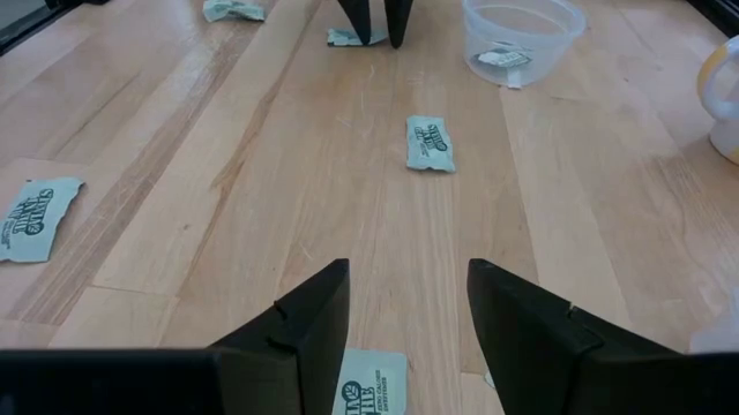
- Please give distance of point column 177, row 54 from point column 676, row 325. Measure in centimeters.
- About 41.3 cm.
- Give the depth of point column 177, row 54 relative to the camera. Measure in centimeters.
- Point column 177, row 54 sits about 33.2 cm away.
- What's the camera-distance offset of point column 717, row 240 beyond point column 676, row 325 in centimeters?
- The gap is 4.1 cm.
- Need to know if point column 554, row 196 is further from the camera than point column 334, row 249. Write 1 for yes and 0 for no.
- 1
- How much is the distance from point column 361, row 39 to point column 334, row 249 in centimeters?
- It comes to 24.1 cm.
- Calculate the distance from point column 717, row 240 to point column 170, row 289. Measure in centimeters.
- roughly 33.4 cm
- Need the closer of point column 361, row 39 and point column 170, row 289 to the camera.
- Point column 170, row 289 is closest.
